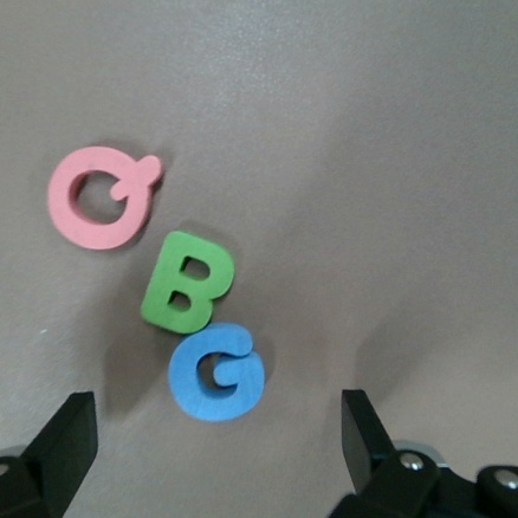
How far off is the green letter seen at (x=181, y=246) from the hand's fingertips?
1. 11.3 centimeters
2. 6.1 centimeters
2
